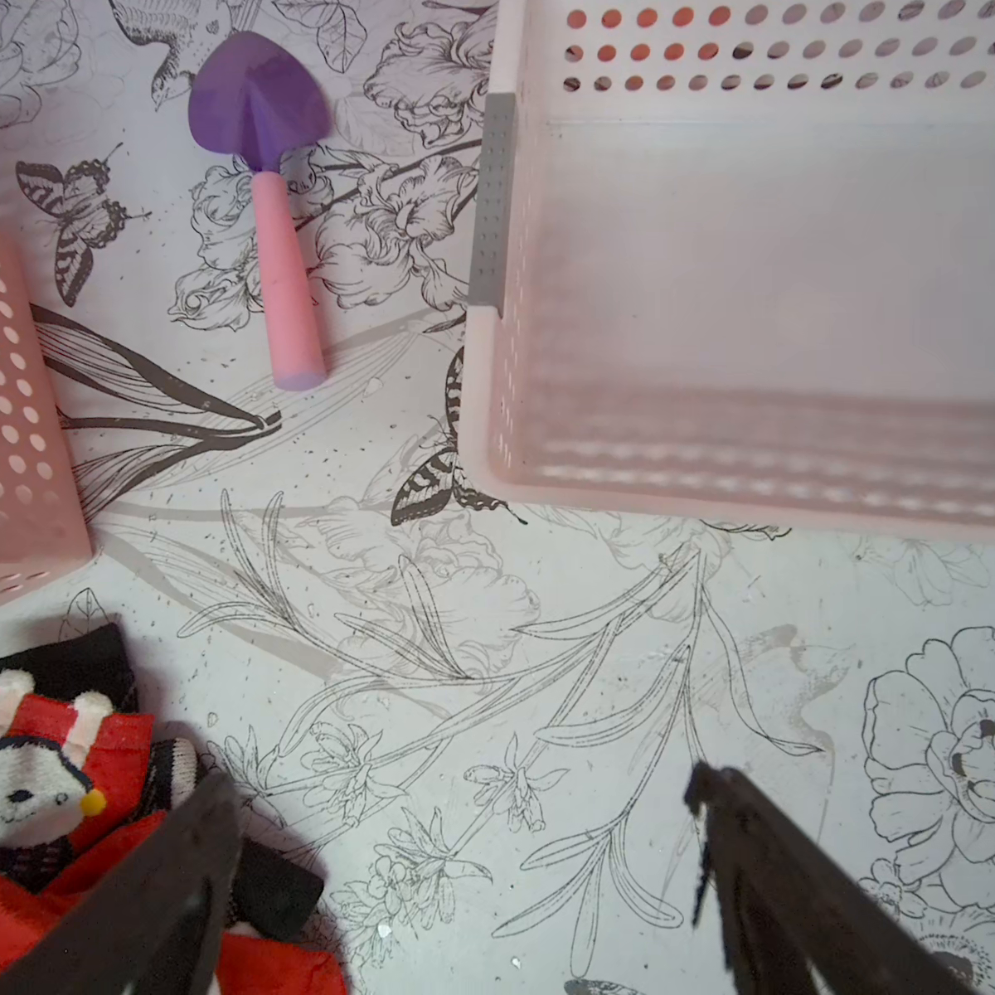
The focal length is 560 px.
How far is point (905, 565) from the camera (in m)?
0.246
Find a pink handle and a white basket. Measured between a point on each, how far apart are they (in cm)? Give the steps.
Pink handle: pixel (288, 305), depth ~ 27.3 cm
White basket: pixel (875, 257), depth ~ 26.2 cm
Gap across the image ~ 27.9 cm
Depth gap = 27.3 - 26.2 = 1.1 cm
Distance = sqrt(gap across the image**2 + depth gap**2) = sqrt(27.9**2 + 1.1**2) = 27.9 cm
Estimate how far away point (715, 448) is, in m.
0.260
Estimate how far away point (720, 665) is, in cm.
25.0
